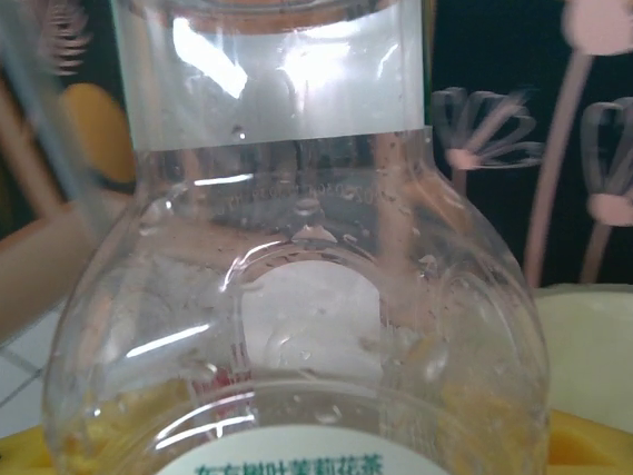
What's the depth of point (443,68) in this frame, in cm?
About 42.6 centimeters from the camera.
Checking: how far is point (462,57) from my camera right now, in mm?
I'd estimate 413 millimeters.
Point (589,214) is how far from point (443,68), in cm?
Roughly 20.4 centimeters in a straight line.
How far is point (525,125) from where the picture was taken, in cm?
Its depth is about 42.1 centimeters.
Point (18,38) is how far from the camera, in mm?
It's 664 millimeters away.
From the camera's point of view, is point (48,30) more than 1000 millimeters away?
No.
